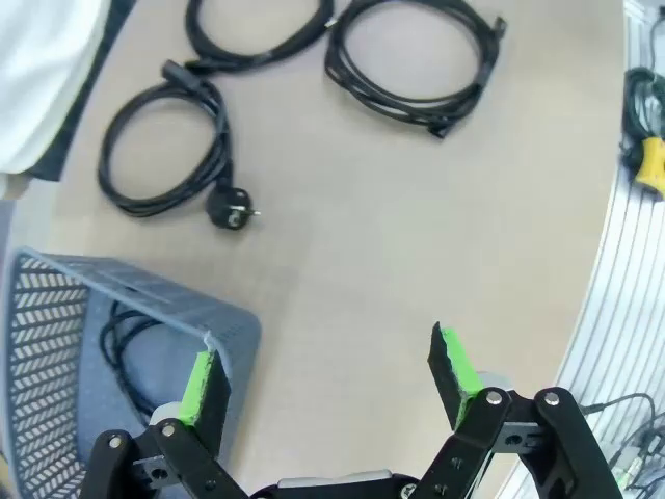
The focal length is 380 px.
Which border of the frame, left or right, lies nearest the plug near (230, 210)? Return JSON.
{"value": "left"}

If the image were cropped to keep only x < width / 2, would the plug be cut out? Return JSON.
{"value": "no"}

